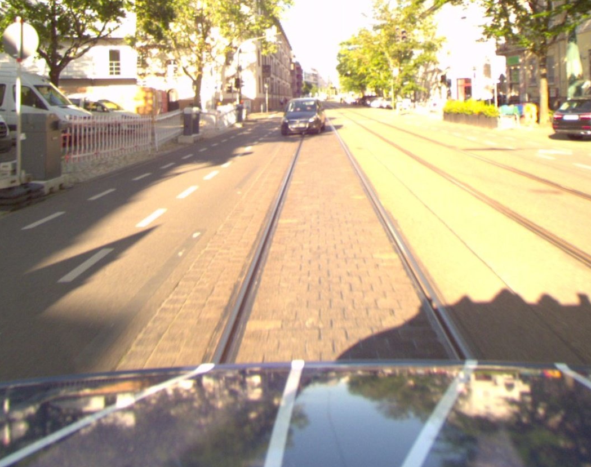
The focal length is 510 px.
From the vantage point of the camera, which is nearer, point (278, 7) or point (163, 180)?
point (163, 180)

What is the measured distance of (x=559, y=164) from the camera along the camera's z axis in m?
12.3

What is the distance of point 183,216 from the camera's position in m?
7.78

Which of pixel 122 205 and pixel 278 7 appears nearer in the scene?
pixel 122 205

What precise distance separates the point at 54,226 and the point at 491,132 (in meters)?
20.1

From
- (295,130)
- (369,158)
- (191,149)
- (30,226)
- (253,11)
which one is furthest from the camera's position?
(253,11)

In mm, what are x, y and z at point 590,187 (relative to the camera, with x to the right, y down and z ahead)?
(5243, -817, 9176)

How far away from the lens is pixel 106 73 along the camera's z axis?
3480 centimetres

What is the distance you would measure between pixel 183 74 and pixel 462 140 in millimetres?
40044

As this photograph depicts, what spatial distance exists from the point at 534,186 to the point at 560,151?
7082 millimetres

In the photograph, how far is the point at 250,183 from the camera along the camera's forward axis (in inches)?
407

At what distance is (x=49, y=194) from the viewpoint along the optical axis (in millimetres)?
9176

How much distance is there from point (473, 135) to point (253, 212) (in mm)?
16455

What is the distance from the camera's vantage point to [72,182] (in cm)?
1061

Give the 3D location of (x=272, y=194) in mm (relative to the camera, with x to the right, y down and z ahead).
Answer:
(-396, -700, 9175)

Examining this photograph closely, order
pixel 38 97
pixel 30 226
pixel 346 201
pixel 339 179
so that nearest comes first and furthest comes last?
pixel 30 226, pixel 346 201, pixel 339 179, pixel 38 97

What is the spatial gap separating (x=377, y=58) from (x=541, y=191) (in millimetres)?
63932

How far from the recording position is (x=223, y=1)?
147 ft

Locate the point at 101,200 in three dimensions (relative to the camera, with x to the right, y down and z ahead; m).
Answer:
(-3.42, -0.60, 9.20)

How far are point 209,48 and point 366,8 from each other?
59.6ft

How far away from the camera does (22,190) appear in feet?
27.3

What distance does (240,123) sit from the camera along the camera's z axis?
32.3 m

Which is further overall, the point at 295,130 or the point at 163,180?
the point at 295,130
